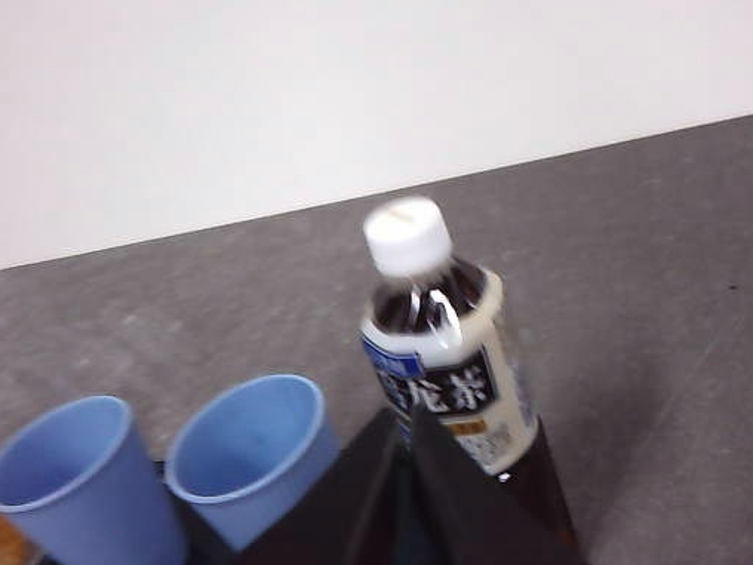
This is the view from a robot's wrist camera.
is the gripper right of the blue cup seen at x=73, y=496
yes
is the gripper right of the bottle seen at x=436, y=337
no
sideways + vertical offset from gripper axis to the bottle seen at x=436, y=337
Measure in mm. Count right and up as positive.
13, -42
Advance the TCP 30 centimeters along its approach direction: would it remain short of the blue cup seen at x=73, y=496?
no
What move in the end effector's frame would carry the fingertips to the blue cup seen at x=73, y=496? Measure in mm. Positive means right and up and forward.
-168, -162, 175
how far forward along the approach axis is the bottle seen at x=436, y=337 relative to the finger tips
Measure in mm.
119
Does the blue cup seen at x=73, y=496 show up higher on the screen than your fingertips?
no
